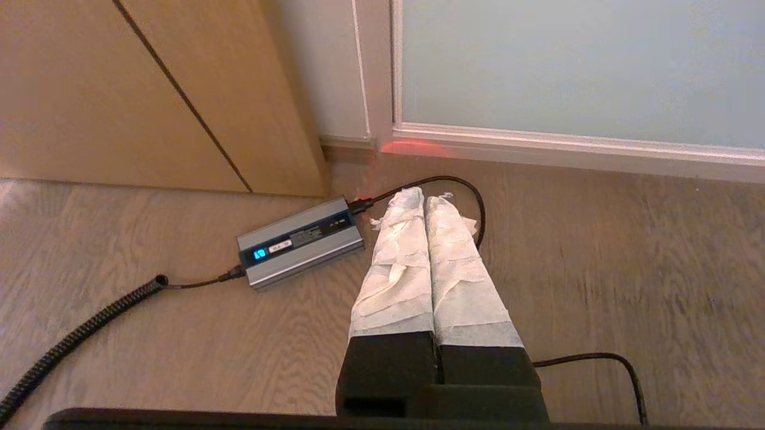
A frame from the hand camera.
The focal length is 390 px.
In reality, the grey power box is 10.6 centimeters wide.
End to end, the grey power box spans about 21.8 centimeters.
